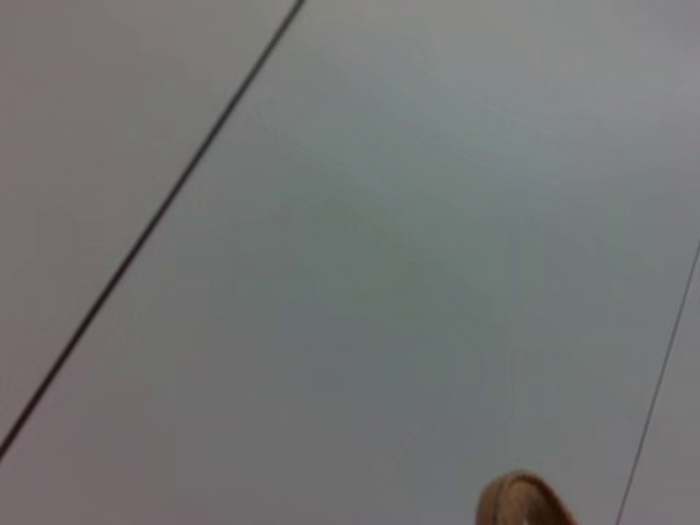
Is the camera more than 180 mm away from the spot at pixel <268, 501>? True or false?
True.
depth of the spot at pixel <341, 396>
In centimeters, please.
36.7 cm.
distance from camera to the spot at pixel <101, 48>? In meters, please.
0.336 m.
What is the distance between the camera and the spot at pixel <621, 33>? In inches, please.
20.0 in.
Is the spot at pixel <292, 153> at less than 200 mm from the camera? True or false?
False.
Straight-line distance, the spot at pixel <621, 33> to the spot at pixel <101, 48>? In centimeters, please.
38.0 cm.
